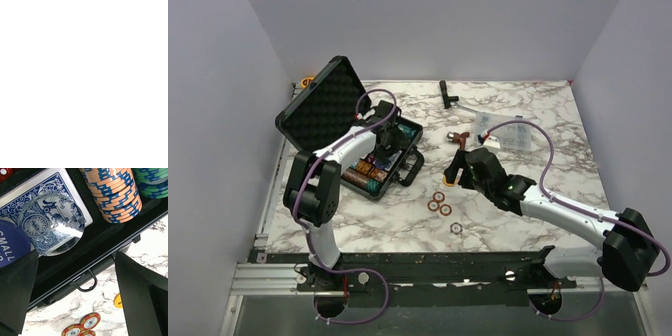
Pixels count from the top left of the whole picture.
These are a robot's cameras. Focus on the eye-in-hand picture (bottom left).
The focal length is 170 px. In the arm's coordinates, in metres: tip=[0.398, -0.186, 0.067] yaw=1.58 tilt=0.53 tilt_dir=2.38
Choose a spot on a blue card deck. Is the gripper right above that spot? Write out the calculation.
Blue card deck: at (70, 196)
Where the gripper would land: (71, 247)
Error right in the image ≈ 0.002 m
Error up in the image ≈ 0.047 m
Image right, in the arm's axes = (cos(yaw), sin(yaw)) = (cos(1.58), sin(1.58)) = (-0.009, 1.000)
Image up, in the arm's axes = (-sin(yaw), cos(yaw)) = (-1.000, -0.009)
Move = error right × image right + error up × image up = 0.002 × (-0.009, 1.000) + 0.047 × (-1.000, -0.009) = (-0.047, 0.002) m
Target = tip + move = (0.398, -0.186) + (-0.047, 0.002) = (0.351, -0.184) m
Distance to move = √((-0.047)² + 0.002²) = 0.047 m
Lined up (within 0.02 m)? 0.047 ≥ 0.02, so no
